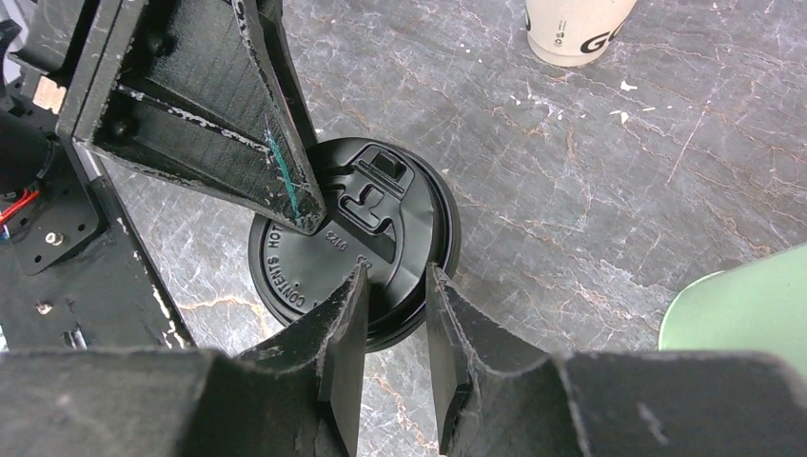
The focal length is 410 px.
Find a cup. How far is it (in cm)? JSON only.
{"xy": [573, 26], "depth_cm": 26.1}
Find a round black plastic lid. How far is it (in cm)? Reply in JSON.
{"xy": [390, 226], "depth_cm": 16.0}
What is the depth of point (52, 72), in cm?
12.1
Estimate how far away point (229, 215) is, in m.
0.311
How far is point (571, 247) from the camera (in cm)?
26.3
